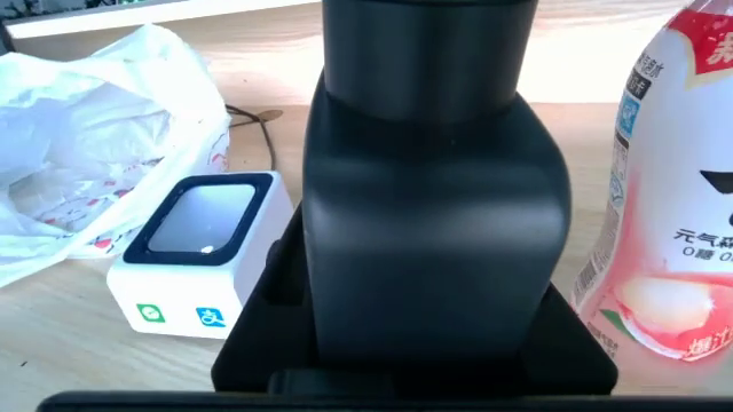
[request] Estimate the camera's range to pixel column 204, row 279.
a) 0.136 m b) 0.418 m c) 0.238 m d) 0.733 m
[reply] c
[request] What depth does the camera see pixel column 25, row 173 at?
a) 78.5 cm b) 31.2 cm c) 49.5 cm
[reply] c
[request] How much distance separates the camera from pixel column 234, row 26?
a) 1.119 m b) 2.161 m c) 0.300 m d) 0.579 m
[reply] d
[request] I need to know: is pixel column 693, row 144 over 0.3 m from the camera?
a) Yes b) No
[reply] b
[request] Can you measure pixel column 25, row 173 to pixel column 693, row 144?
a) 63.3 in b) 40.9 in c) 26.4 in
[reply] c
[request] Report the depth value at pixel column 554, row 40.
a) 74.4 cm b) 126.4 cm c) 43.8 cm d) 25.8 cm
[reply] c
